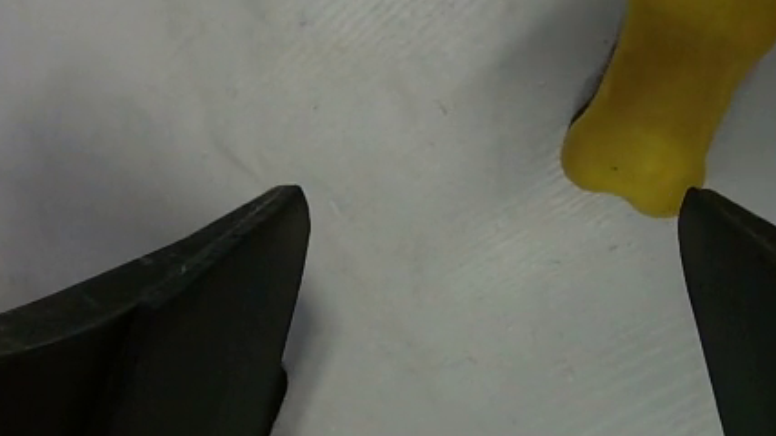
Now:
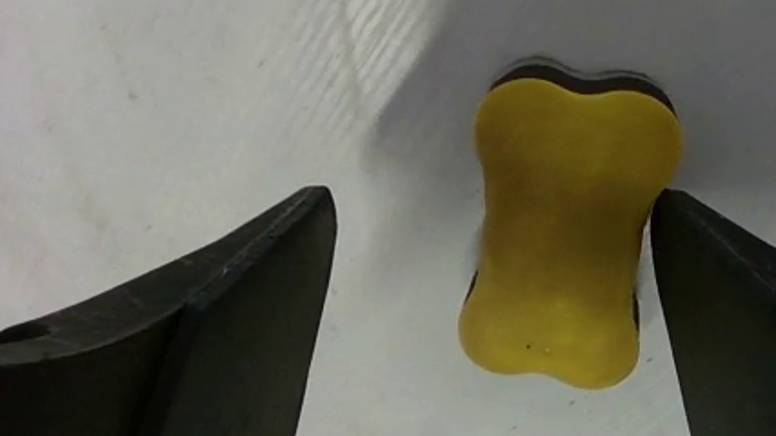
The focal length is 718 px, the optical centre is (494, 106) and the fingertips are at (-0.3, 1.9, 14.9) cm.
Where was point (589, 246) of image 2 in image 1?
[691, 91]
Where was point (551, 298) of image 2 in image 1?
[646, 131]
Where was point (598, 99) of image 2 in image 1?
out of view
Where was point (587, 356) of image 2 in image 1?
[660, 187]
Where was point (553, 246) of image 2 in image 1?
[662, 86]
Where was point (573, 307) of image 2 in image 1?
[661, 142]
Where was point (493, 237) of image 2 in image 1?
[617, 68]
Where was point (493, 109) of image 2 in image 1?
out of view
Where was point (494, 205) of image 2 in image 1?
[626, 42]
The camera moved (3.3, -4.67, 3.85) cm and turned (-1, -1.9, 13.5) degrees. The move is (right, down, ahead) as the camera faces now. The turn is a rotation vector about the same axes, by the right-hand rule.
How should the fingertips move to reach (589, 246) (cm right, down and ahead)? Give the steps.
In image 1: (691, 91)
Lens distortion: small
Without the rotation = (691, 91) rotated by (1, 1.9, -13.5) degrees = (706, 29)
Shift in y = 29 - 246 = -217 px
Pixels from centre = 29 - 106 = -77 px
Depth = (focal length · move down - pixels from centre · move ahead) / shift = (718 · (-4.67) - (-77) · 3.85) / (-217) = (-3353.06 - (-296.45)) / (-217) = -3056.61 / (-217) = 14.1 cm
Right of the camera = (x - centre x) · depth / focal length = (589 - 494) · 14.1 / 718 = 1.9 cm
Down from the camera = (y - centre y) · depth / focal length = (246 - 106) · 14.1 / 718 = 2.7 cm
From the fingertips = (right, down, depth) - fingertips = (1.9, 2.7, 14.1) - (-0.3, 1.9, 14.9) = (2.2, 0.8, -0.8) cm
Between the fingers? maybe
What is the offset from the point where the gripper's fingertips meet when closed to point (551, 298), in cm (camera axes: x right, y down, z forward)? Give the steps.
In image 1: (646, 131)
Lens distortion: small
Without the rotation = (646, 131) rotated by (1, 1.9, -13.5) degrees = (671, 79)
Shift in y = 79 - 298 = -219 px
Pixels from centre = 79 - 106 = -27 px
Depth = (focal length · move down - pixels from centre · move ahead) / shift = (718 · (-4.67) - (-27) · 3.85) / (-219) = (-3353.06 - (-103.95)) / (-219) = -3249.11 / (-219) = 14.8 cm
Right of the camera = (x - centre x) · depth / focal length = (551 - 494) · 14.8 / 718 = 1.2 cm
Down from the camera = (y - centre y) · depth / focal length = (298 - 106) · 14.8 / 718 = 4.0 cm
From the fingertips = (right, down, depth) - fingertips = (1.2, 4.0, 14.8) - (-0.3, 1.9, 14.9) = (1.5, 2.1, -0.1) cm
Between the fingers? maybe
